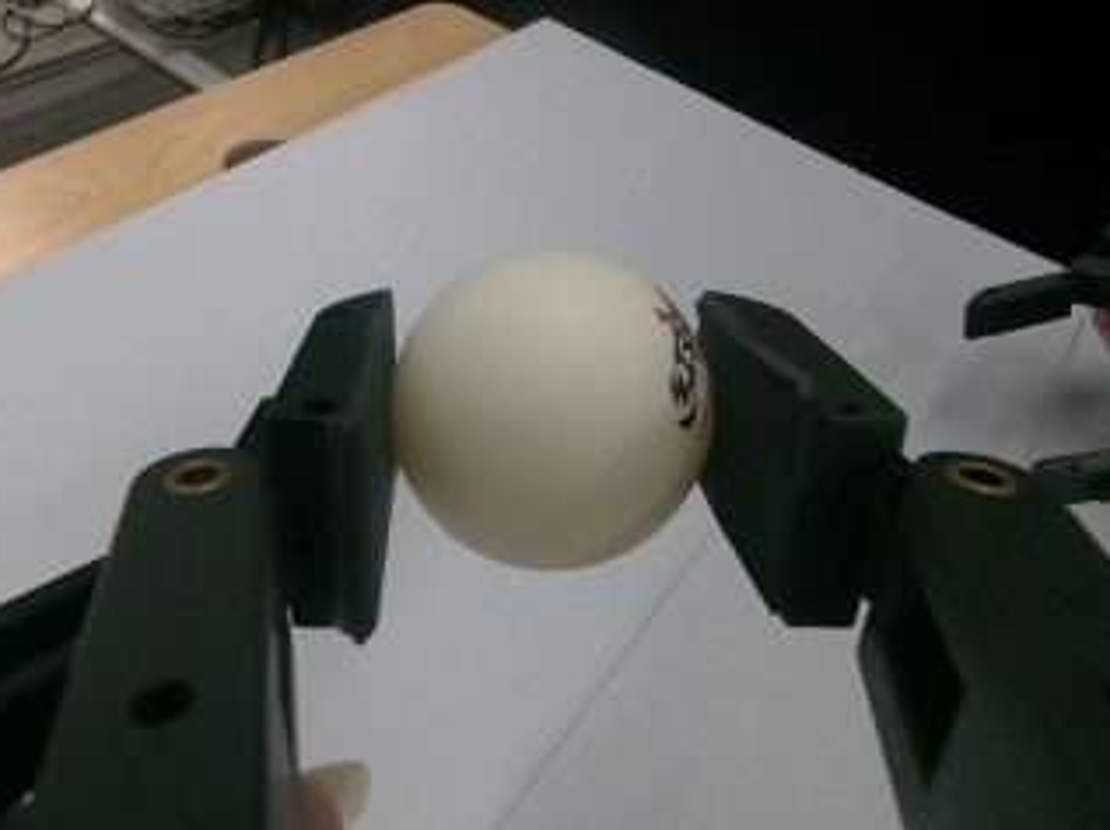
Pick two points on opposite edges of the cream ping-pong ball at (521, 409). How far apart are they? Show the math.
True size ≈ 4.2 cm
Edge pixels: (393, 409), (709, 409)
Size in the image = 709 - 393 = 316 px
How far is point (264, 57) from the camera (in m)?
1.790
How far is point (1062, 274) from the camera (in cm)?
32.0
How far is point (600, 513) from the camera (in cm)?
9.4
